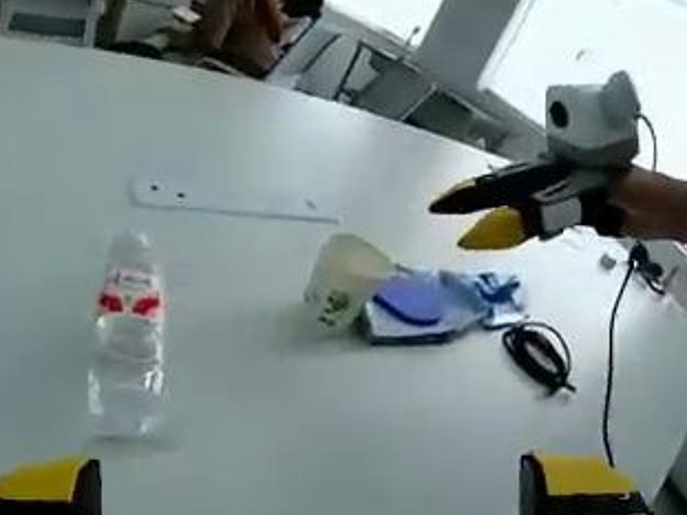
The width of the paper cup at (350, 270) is 8.6 centimetres.
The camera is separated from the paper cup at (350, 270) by 42.1 centimetres.
